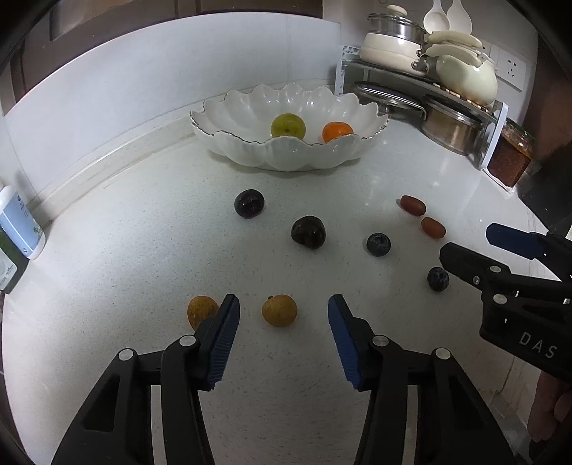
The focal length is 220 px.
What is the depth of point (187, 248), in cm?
19.3
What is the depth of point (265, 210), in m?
0.222
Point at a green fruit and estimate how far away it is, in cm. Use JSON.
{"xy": [285, 125], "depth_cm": 26.3}
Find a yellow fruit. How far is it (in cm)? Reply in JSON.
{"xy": [279, 310], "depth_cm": 13.7}
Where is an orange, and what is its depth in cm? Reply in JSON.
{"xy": [334, 130], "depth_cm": 27.0}
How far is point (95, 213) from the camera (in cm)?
23.5
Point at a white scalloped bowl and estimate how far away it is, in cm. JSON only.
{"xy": [237, 141], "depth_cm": 19.4}
